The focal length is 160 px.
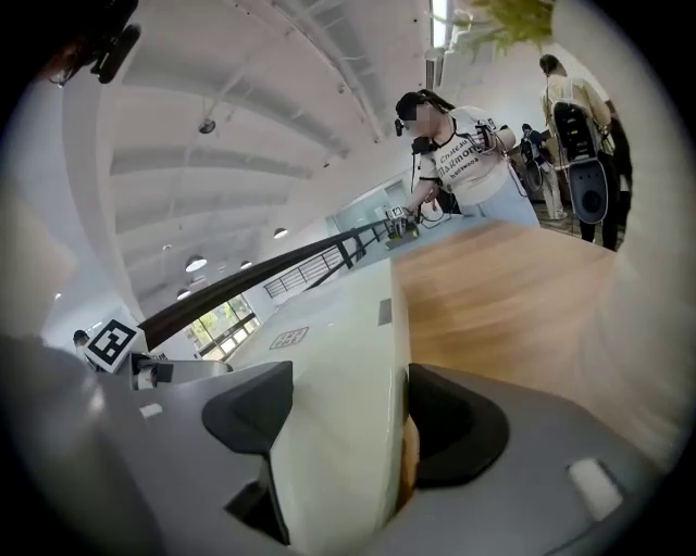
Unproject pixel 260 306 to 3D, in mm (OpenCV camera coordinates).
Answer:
(-4474, 1341, 7929)

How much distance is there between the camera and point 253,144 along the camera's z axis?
2.577 m

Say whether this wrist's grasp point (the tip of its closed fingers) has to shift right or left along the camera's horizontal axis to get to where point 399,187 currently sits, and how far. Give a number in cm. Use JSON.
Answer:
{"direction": "right", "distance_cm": 195.4}

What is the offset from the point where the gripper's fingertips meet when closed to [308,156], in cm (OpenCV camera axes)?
(-109.9, -364.7, 392.2)

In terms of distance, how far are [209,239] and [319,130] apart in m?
4.703

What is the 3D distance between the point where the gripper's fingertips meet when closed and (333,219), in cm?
691.1

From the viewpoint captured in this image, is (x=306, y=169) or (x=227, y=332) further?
(x=227, y=332)

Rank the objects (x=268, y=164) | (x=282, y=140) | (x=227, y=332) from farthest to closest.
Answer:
(x=227, y=332)
(x=268, y=164)
(x=282, y=140)

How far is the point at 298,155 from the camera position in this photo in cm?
375.4

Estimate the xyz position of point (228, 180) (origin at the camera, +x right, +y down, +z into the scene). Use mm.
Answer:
(-2826, -2414, 3091)

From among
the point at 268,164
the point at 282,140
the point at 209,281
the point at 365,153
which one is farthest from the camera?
the point at 209,281

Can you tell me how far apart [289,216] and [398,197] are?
4.307 m

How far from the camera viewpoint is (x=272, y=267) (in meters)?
0.726

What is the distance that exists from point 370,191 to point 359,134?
196.8cm

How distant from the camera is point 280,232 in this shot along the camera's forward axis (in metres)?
5.128

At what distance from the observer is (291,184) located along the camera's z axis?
5073 mm

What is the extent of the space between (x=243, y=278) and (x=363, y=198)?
6317 mm

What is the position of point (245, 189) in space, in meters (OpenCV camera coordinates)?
(-2.853, -2.584, 3.853)

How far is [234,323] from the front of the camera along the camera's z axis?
22.163ft

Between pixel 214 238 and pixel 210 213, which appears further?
pixel 214 238

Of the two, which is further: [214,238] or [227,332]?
[227,332]

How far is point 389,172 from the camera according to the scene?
15.238ft

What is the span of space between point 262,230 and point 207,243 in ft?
8.581

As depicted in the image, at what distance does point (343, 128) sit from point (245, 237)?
5623 millimetres

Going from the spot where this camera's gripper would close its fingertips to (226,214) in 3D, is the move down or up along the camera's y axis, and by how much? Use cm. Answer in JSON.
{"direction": "up", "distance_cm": 210.2}

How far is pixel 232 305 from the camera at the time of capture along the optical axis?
22.479ft

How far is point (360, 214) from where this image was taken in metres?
6.249
